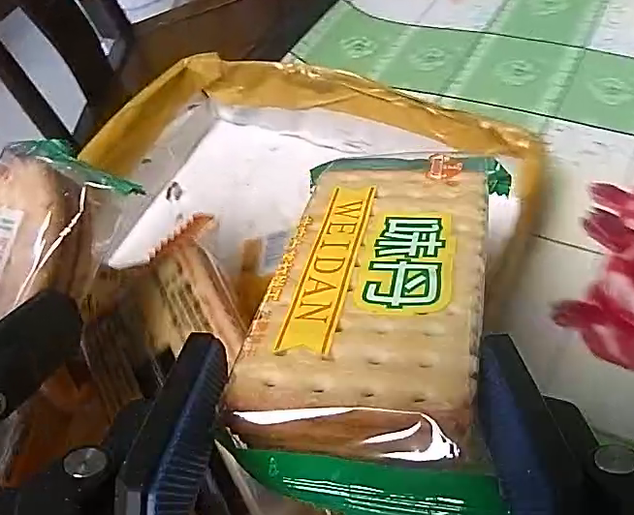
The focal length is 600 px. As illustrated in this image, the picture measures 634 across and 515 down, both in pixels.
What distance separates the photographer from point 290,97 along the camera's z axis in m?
0.264

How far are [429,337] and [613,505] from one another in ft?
0.173

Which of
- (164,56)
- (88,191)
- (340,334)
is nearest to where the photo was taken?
(340,334)

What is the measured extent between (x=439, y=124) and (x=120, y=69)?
35.51 inches

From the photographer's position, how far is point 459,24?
1.051 ft

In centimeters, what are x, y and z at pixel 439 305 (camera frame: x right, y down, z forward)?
(2.5, 1.0, 12.0)

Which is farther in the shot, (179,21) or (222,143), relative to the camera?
(179,21)

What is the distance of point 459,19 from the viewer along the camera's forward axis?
0.322m

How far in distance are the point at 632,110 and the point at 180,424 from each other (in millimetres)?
245

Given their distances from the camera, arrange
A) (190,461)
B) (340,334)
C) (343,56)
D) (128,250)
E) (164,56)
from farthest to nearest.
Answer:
(164,56) → (343,56) → (128,250) → (340,334) → (190,461)

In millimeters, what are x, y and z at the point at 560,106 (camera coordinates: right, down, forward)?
(116, -70, 259)

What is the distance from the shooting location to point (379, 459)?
10.5cm

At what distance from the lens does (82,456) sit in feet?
0.265

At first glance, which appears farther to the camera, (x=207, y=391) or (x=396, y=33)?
(x=396, y=33)

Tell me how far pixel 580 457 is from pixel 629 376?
0.123 metres

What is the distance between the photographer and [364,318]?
0.395ft

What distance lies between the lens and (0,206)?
16.5cm

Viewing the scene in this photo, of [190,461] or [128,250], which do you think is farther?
[128,250]

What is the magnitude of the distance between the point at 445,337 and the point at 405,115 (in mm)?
145

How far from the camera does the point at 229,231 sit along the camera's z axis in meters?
0.264

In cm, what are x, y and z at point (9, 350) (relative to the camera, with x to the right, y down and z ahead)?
(-6.9, 2.2, 12.1)

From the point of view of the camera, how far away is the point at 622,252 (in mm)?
206

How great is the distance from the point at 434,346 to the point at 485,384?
0.013 m
